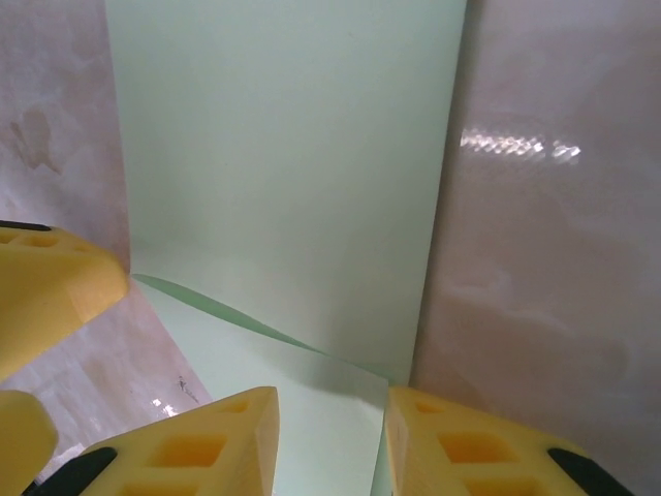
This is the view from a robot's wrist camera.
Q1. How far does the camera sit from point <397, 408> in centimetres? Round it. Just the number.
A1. 8

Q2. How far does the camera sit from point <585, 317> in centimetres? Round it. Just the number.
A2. 7

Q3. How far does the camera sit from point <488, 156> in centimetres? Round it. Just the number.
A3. 7

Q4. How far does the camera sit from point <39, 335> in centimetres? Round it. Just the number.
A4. 13

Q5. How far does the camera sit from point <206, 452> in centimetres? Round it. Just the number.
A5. 7

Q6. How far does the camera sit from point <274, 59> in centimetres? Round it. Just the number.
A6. 9

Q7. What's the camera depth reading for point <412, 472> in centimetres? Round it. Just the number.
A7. 7

